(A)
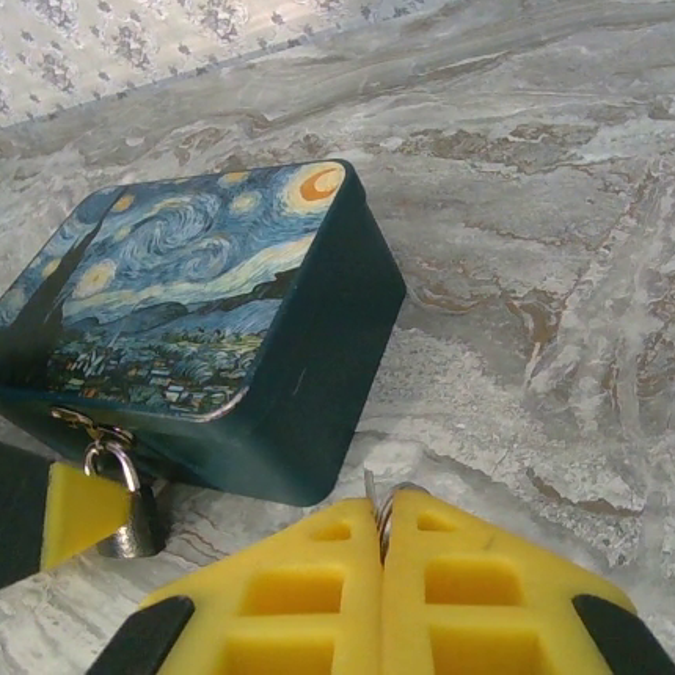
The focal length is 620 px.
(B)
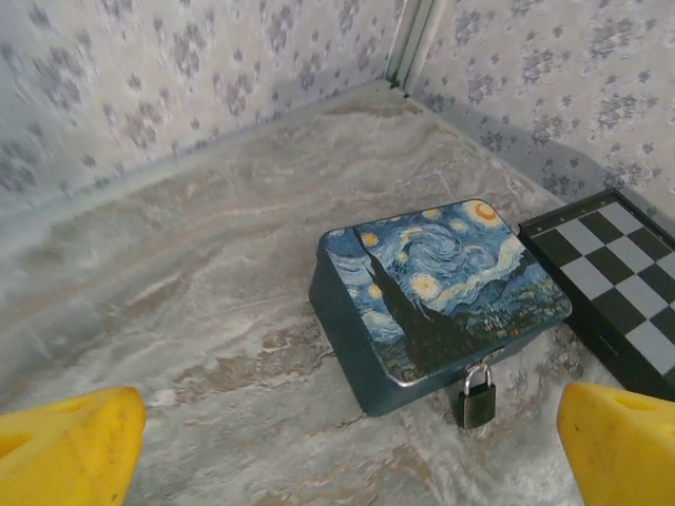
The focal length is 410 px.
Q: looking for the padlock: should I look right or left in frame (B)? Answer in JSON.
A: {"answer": "right"}
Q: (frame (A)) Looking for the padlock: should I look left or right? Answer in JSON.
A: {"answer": "left"}
